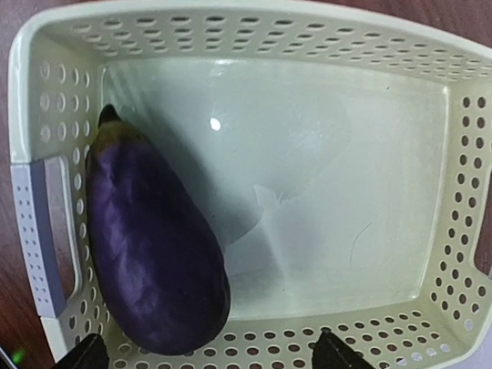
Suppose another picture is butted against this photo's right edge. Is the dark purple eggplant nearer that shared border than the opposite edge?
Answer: no
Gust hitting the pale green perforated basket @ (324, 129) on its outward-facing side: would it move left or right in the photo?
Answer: left
